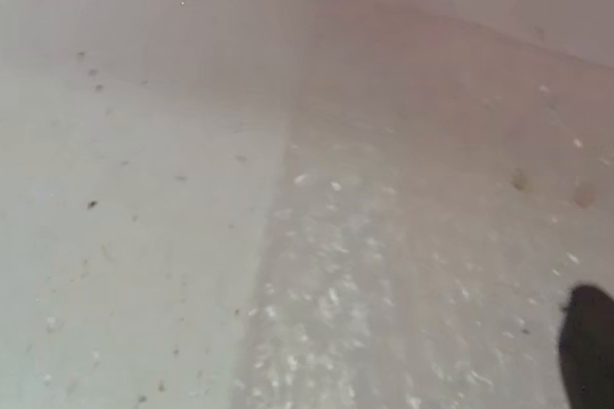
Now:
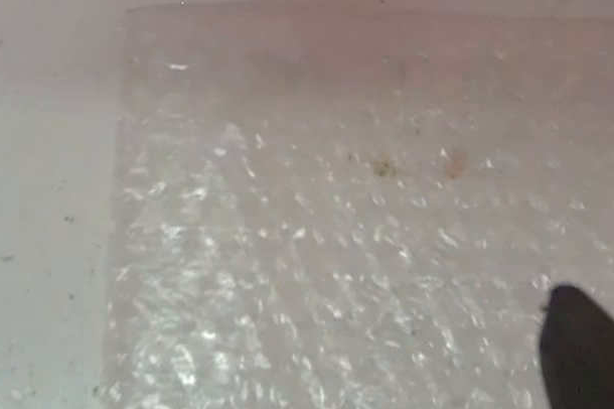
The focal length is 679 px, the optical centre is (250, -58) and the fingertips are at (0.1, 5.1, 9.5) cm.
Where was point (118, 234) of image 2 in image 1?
[284, 181]
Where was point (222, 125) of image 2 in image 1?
[390, 111]
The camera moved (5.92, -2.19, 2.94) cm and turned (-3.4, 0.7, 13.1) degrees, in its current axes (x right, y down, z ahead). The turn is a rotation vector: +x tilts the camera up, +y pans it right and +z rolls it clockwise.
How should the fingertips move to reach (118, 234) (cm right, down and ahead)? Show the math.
Same point in image 1: (284, 181)
Lens distortion: small
Corrected for the turn = (284, 181) rotated by (3.4, -0.7, -13.1) degrees = (323, 124)
Parallax in x = 323 − 118 = 205 px
Pixels from centre = 323 − 250 = 73 px
Depth = (focal length × move right − pixels from centre × move ahead) ÷ parallax = (679 × 5.92 − 73 × 2.94) ÷ 205 = (4019.68 − 214.62) ÷ 205 = 3805.06 ÷ 205 = 18.6 cm
Right of the camera ≈ -3.6 cm
Down from the camera ≈ 7.4 cm
Offset = (right, down, depth) − fingertips = (-3.6, 7.4, 18.6) − (0.1, 5.1, 9.5) = (-3.7, 2.3, 9.1) cm
Between the fingers? no
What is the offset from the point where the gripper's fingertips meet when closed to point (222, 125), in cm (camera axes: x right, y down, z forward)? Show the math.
Same point in image 1: (390, 111)
Lens distortion: small
Corrected for the turn = (390, 111) rotated by (3.4, -0.7, -13.1) degrees = (409, 34)
Parallax in x = 409 − 222 = 187 px
Pixels from centre = 409 − 250 = 159 px
Depth = (focal length × move right − pixels from centre × move ahead) ÷ parallax = (679 × 5.92 − 159 × 2.94) ÷ 187 = (4019.68 − 467.46) ÷ 187 = 3552.22 ÷ 187 = 19.0 cm
Right of the camera ≈ -0.8 cm
Down from the camera ≈ 4.8 cm
Offset = (right, down, depth) − fingertips = (-0.8, 4.8, 19.0) − (0.1, 5.1, 9.5) = (-0.9, -0.3, 9.5) cm
Between the fingers? no
